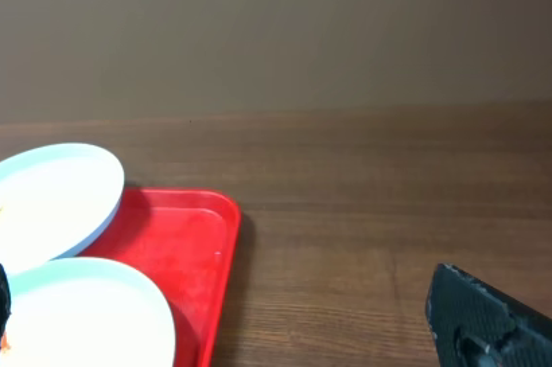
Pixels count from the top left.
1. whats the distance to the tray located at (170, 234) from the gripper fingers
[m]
0.316m.
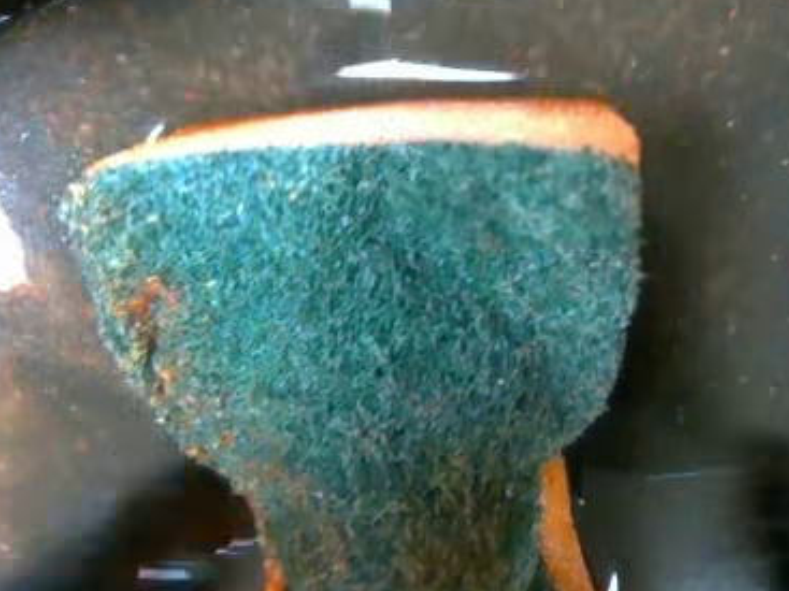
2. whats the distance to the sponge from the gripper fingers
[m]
0.040m.
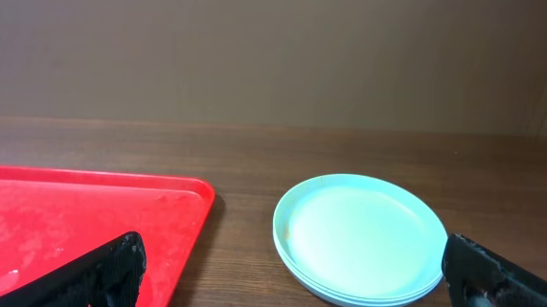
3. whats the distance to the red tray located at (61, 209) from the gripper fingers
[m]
0.403m.
